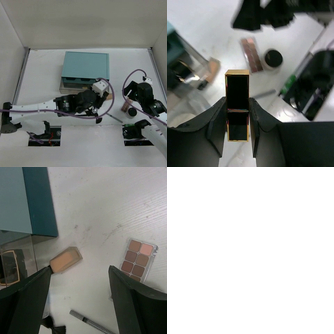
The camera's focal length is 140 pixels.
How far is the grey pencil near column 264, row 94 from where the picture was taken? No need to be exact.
43 cm

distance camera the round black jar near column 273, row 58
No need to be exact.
45 cm

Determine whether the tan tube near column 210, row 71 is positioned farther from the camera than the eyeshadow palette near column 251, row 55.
No

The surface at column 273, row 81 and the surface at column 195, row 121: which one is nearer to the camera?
The surface at column 195, row 121

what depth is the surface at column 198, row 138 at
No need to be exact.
5 cm

